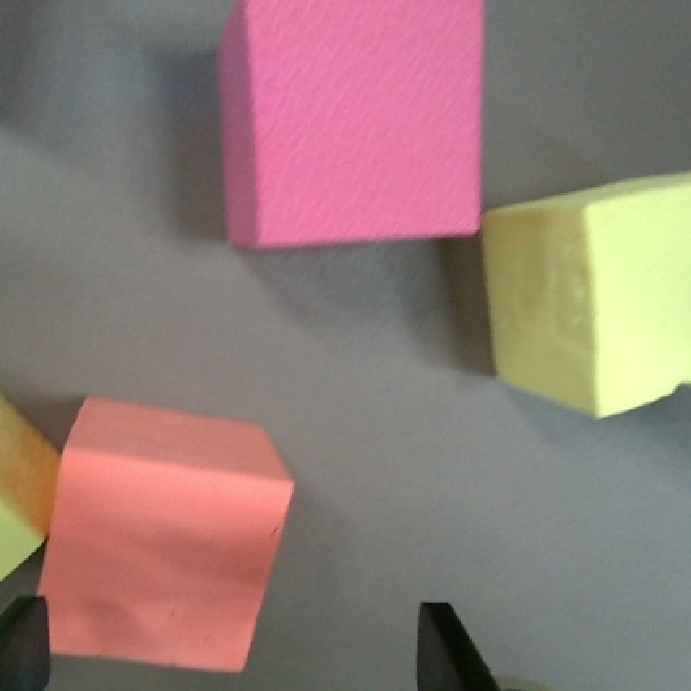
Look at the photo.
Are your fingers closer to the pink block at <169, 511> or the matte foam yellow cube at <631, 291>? It's the pink block that's closer.
